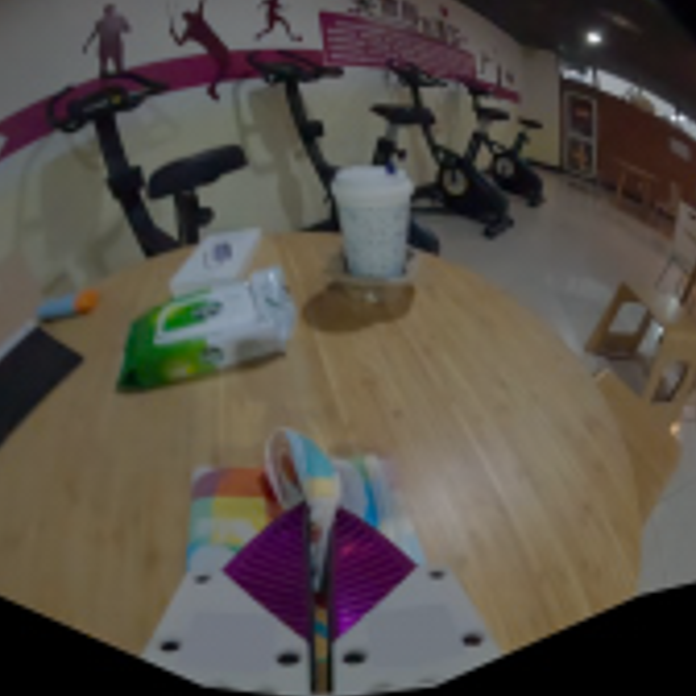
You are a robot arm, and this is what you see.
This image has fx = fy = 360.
Operator: The spot at [263, 453] vs the spot at [544, 105]: is the first one farther from the camera?
Robot: No.
Operator: Depth reading at the spot at [26, 325], in centimetres?
Robot: ~45.0 centimeters.
Operator: Between the spot at [449, 76] and the spot at [26, 503], which is further from where the shot was taken?
Robot: The spot at [449, 76].
Operator: how far is it the spot at [544, 105] to the spot at [26, 325]
Report lengths in centimetres.
Robot: ~754.9 centimeters.
Operator: Depth of the spot at [200, 279] from the viewer, in centimetres?
Robot: ~46.8 centimeters.
Operator: From the viewpoint of this shot, is the spot at [379, 188] under 80 centimeters away?
Robot: Yes.
